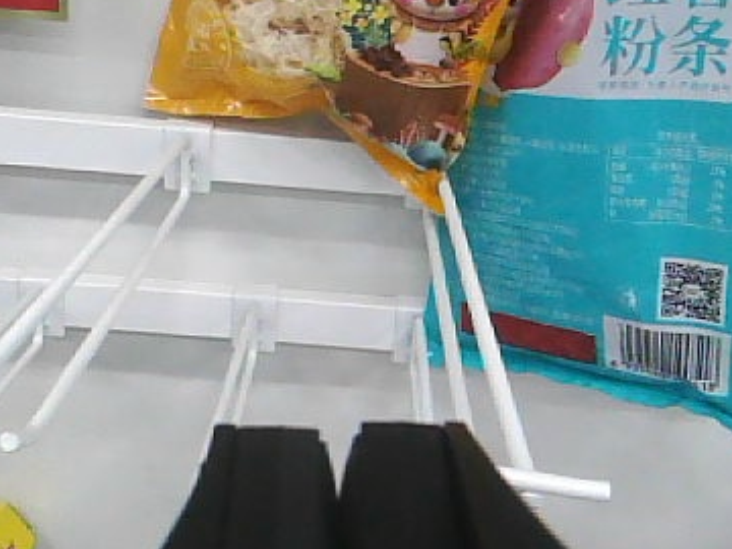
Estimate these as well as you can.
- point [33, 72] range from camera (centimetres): 54.1
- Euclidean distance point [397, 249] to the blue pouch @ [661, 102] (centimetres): 19.3
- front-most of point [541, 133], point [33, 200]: point [541, 133]
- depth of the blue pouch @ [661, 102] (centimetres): 44.1
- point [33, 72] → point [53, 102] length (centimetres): 1.9
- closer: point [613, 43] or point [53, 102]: point [613, 43]
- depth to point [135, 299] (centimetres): 58.0
